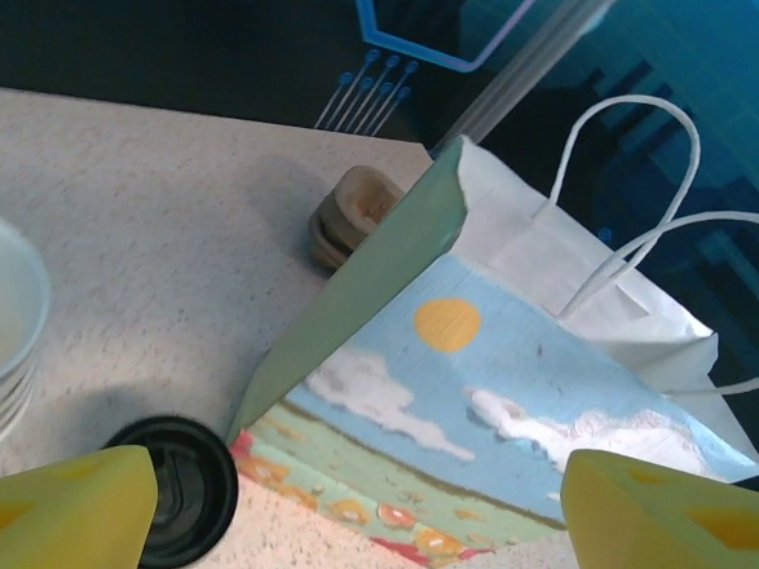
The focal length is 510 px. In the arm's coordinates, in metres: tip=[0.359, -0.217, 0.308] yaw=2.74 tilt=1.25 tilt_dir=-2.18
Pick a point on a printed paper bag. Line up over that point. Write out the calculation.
Printed paper bag: pixel (493, 382)
Spot straight below the gripper: below the image
Error right in the image: about 0.117 m
Error up in the image: about 0.090 m
Image right, in the arm's axes = (cos(yaw), sin(yaw)) = (cos(2.74), sin(2.74)) = (-0.920, 0.391)
Image up, in the arm's axes = (-sin(yaw), cos(yaw)) = (-0.391, -0.920)
Move = error right * image right + error up * image up = 0.117 * (-0.920, 0.391) + 0.090 * (-0.391, -0.920) = (-0.143, -0.037) m
Goal = tip + move = (0.359, -0.217) + (-0.143, -0.037) = (0.216, -0.254) m
Length of the move = sqrt((-0.143)^2 + (-0.037)^2) = 0.148 m
Already lined up (within 0.02 m)? 0.148 >= 0.02, so no
